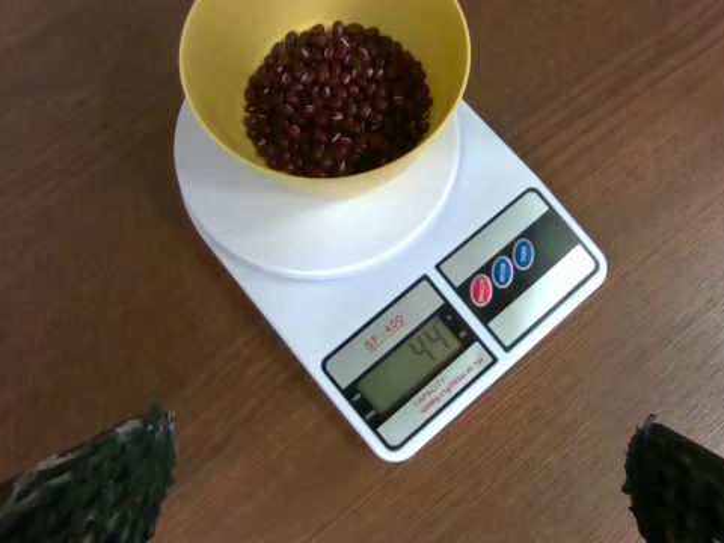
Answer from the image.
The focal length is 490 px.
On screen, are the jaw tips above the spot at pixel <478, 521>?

yes

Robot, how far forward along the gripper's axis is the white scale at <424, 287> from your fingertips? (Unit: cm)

roughly 14.4 cm

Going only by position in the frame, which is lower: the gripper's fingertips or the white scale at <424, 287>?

the gripper's fingertips

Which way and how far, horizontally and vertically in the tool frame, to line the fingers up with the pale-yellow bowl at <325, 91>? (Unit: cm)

4.0 cm to the left, 4.7 cm up

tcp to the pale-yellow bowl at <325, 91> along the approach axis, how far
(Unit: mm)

roughly 176 mm

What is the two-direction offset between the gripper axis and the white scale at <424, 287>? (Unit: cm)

0.8 cm to the right, 4.1 cm down

